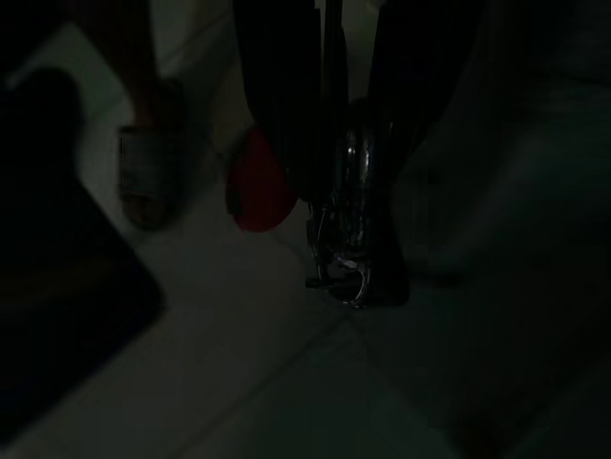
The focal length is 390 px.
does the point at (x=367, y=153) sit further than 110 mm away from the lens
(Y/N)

N

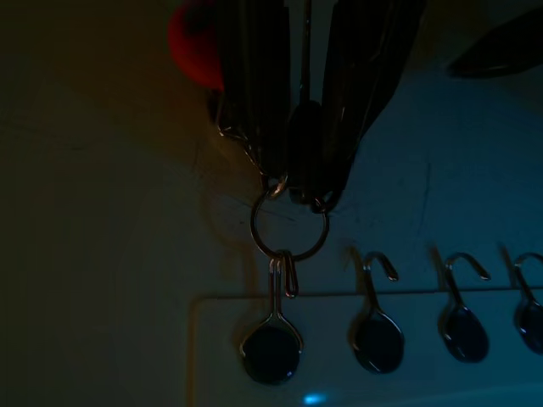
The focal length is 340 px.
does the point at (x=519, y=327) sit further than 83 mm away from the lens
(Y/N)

Y

